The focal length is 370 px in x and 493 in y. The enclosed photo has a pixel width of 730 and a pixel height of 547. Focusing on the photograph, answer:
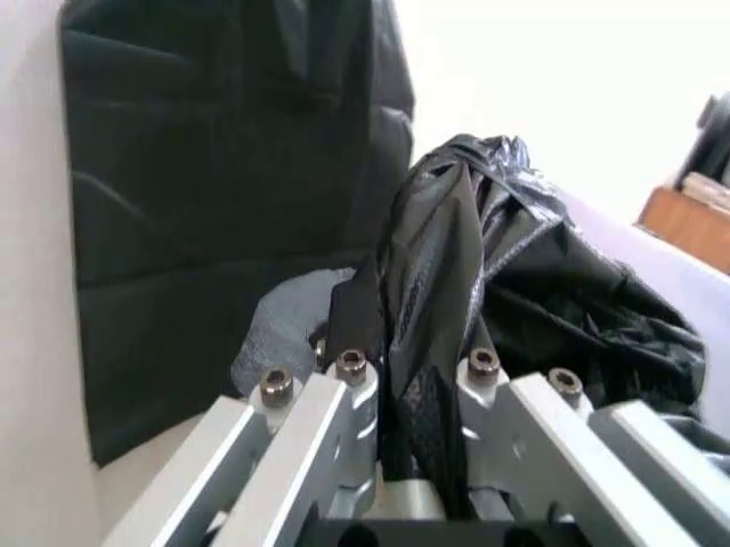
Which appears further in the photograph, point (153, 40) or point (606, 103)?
point (606, 103)

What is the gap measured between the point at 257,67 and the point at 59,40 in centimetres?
11.5

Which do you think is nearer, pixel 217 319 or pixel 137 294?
pixel 137 294

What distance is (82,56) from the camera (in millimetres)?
209

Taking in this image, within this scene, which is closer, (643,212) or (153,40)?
(153,40)

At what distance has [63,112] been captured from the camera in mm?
213

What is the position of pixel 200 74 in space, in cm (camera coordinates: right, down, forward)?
(-11.1, -10.2, 25.1)

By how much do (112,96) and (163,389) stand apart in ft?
0.58

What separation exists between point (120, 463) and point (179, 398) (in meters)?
0.09

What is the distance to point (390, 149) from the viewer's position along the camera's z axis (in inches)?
15.49

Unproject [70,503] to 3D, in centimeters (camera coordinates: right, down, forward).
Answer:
(-26.1, 15.2, 32.9)

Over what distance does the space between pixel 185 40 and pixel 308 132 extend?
10.9 cm

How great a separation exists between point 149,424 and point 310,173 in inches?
8.34

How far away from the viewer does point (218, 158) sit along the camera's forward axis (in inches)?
10.99

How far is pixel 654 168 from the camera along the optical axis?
50.96 inches

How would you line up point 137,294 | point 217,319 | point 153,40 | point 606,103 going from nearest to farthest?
point 153,40 < point 137,294 < point 217,319 < point 606,103

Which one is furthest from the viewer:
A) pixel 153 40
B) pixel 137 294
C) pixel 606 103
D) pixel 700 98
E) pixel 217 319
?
pixel 700 98

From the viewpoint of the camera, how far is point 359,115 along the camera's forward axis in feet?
1.15

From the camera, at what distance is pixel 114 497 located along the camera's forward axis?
35.7cm

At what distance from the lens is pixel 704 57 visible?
46.55 inches

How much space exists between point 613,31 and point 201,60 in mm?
733

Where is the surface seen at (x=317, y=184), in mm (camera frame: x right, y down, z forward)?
(-43, -64, 347)

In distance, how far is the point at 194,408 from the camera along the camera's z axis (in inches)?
13.34
